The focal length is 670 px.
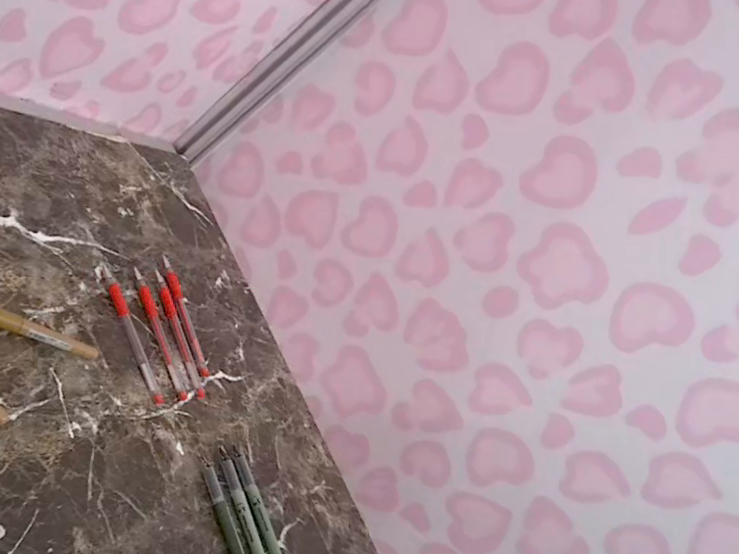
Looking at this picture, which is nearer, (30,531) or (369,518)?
(30,531)

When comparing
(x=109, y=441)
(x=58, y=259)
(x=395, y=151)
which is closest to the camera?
(x=109, y=441)

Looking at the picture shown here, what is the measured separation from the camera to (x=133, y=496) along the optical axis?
48.5 centimetres

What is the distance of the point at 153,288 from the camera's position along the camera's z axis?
660mm

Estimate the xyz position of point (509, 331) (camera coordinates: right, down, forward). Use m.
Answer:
(0.146, 0.064, 0.855)

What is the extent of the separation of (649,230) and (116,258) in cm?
54.5

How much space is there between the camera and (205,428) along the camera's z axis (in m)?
0.621

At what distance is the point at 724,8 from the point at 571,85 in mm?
128

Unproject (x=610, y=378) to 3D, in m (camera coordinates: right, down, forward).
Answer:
(0.241, 0.109, 0.829)

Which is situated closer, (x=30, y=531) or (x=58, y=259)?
(x=30, y=531)

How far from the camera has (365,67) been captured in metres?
0.894

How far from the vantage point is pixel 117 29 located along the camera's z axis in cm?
66.6

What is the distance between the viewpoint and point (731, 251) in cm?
79.9

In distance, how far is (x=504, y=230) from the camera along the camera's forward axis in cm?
85.6

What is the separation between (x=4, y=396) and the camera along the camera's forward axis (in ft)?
1.363

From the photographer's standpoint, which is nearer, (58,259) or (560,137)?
(58,259)

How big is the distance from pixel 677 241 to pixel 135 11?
1.916ft

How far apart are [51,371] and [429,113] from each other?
0.557 meters

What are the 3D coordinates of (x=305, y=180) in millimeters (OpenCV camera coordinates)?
(-92, -116, 914)

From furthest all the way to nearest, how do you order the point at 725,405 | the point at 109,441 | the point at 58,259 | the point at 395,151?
the point at 395,151 > the point at 725,405 > the point at 58,259 > the point at 109,441

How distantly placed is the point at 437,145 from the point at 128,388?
0.482 metres

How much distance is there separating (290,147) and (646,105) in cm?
37.9

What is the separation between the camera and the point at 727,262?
31.55 inches
